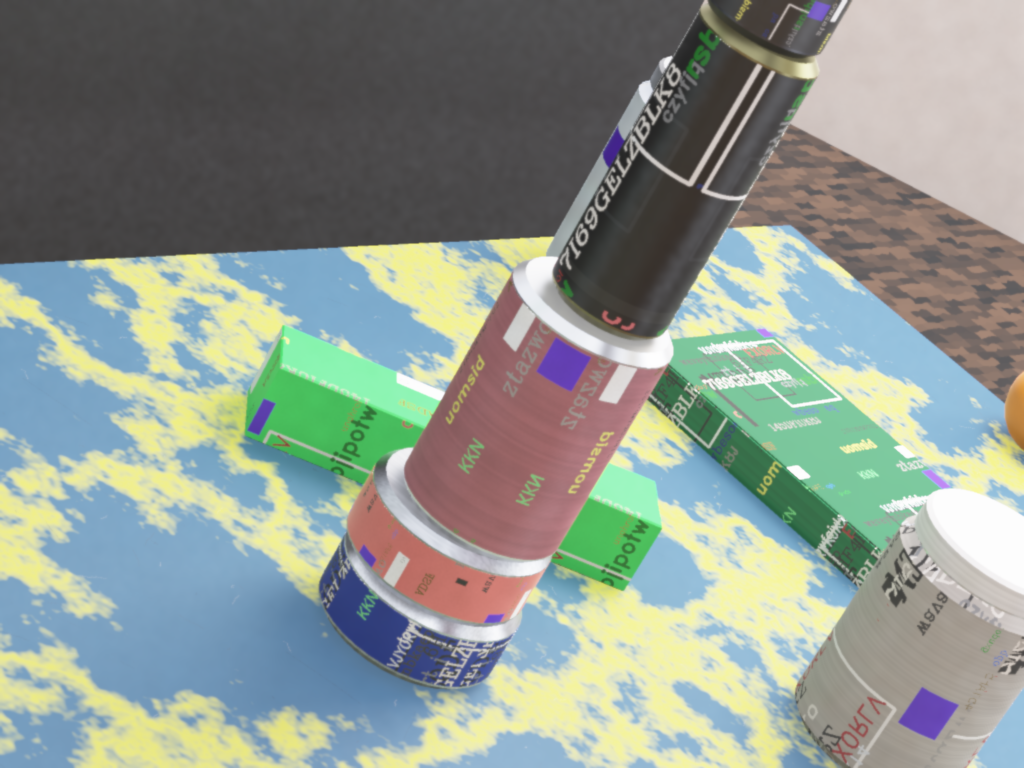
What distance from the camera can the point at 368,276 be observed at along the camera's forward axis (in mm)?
1546

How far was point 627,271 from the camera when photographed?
1147mm

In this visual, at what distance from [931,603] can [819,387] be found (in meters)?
0.360

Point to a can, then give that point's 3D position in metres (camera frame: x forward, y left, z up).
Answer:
(529, 421), at (1.167, -0.007, -0.015)

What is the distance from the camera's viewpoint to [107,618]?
3.806 feet

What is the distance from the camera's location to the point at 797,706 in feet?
4.465

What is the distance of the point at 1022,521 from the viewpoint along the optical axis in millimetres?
1357

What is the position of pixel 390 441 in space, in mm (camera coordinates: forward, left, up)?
(1341, 56, -27)

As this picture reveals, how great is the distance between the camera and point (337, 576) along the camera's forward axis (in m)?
1.232

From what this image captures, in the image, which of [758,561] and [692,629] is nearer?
[692,629]

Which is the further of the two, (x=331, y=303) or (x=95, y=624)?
(x=331, y=303)

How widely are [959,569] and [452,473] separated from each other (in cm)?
25.5

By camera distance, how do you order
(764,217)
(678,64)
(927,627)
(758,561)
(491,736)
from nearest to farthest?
1. (678,64)
2. (491,736)
3. (927,627)
4. (758,561)
5. (764,217)

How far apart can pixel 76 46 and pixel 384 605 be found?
46.4 cm

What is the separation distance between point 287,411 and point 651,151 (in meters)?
0.274

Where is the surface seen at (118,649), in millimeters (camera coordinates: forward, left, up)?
(1146, 156, -105)

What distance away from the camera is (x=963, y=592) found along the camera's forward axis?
1299 mm

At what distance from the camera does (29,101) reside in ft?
5.066
